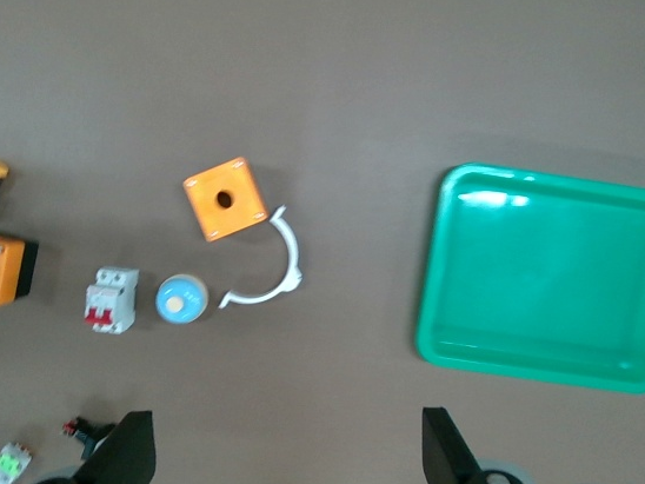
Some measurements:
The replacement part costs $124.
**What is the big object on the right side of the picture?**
It is a shallow green tray with rounded corners.

**Quick one: depth of pixel (232, 347), in inches?**
It's 24.0 inches away.

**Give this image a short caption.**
Small parts beside a green tray

**What's the 3D distance pixel (418, 214) to the breaker seen at (111, 302), in inches?**
Around 15.6 inches.

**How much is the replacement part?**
$124

**Pixel (0, 78) — depth, in inches?**
The camera is 22.8 inches from pixel (0, 78).

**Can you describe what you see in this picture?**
A green tray sits on a grey surface to the right of several small items, including an orange block with a hole, a white curved piece and a blue round object, with dark gripper fingers at the bottom edge.

**distance from camera to the breaker seen at (111, 302), in inches?**
It's about 21.2 inches away.

